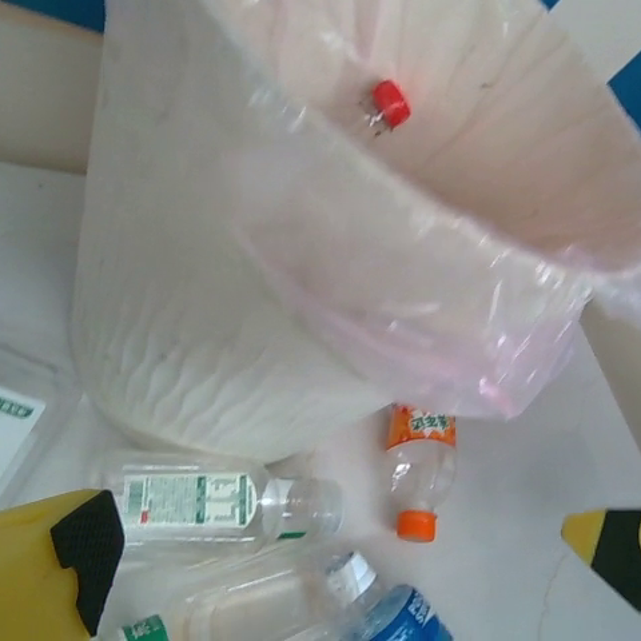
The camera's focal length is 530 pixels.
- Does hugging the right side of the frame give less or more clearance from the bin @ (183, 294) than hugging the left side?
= more
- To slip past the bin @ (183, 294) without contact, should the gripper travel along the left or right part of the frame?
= right
